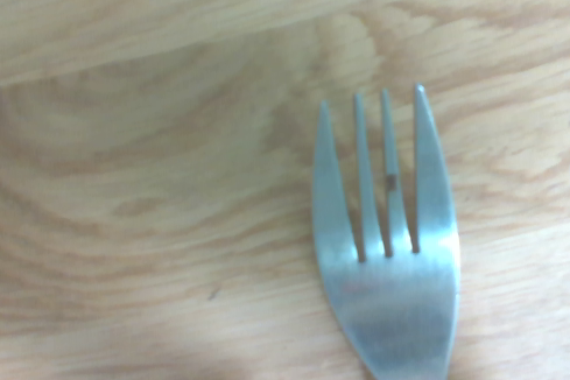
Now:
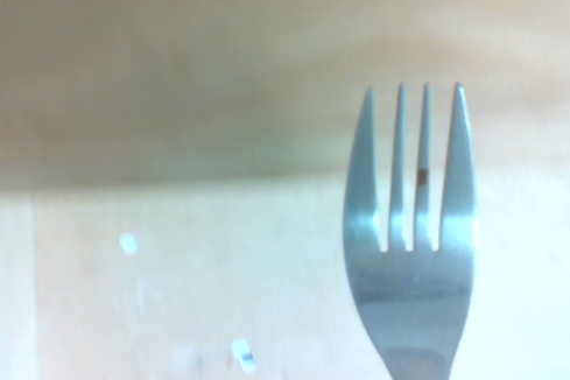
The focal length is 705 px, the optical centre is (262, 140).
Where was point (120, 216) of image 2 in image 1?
out of view
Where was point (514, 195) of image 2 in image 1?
out of view
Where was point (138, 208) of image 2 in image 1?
out of view
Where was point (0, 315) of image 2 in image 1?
out of view
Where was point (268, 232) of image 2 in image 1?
out of view
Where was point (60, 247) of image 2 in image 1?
out of view
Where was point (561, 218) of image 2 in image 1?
out of view
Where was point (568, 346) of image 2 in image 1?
out of view
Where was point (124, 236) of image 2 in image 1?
out of view
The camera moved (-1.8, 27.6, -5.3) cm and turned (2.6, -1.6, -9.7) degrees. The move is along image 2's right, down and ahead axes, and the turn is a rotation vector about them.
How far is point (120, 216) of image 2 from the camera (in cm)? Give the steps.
Match in image 1: out of view, so can't triangulate
Depth ≈ 38.2 cm
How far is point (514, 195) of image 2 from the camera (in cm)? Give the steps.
Match in image 1: out of view, so can't triangulate
Depth ≈ 37.8 cm
